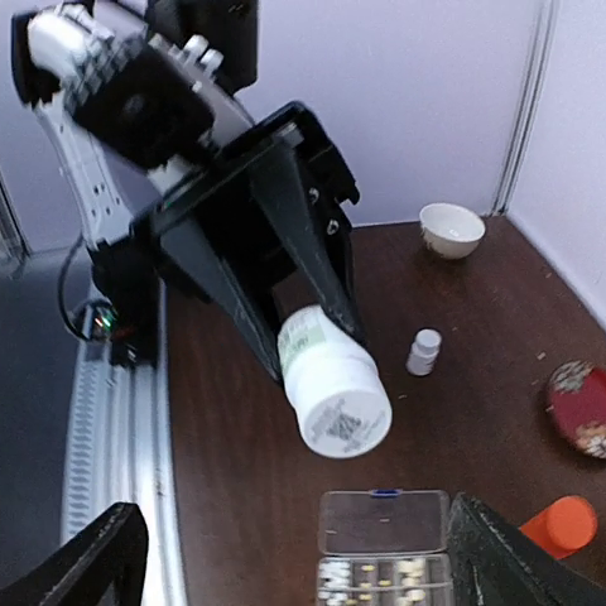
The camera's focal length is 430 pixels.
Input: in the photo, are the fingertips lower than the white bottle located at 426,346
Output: Yes
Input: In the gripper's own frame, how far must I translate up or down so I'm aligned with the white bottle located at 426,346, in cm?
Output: Down: 16.8 cm
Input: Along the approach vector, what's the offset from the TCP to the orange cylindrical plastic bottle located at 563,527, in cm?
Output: 11.8 cm
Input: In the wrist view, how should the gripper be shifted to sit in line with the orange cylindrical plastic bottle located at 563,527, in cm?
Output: Right: 23.6 cm, down: 20.8 cm
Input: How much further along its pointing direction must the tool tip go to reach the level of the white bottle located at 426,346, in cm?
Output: 37.7 cm
